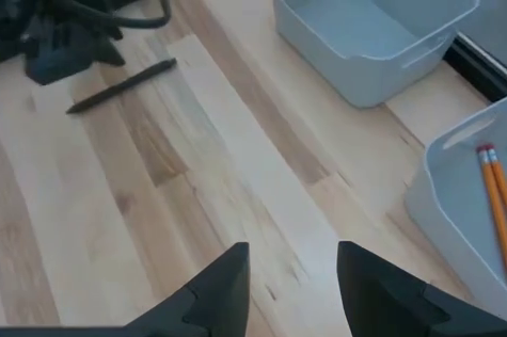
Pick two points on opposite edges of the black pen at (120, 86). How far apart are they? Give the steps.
True size ≈ 14.5 cm
Endpoints: (67, 113), (175, 60)
Size in pixels = √((175 − 67)² + (113 − 60)²) = 120 px
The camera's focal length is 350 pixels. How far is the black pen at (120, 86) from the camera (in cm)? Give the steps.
Distance = focal length × true size / size in pixels = 350 × 14.5 / 120 = 42.3 cm
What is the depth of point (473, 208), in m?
0.33
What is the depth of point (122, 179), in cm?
37.1
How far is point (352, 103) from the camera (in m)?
0.38
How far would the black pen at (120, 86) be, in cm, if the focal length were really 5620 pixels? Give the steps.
Distance = focal length × true size / size in pixels = 5620 × 14.5 / 120 = 679.1 cm
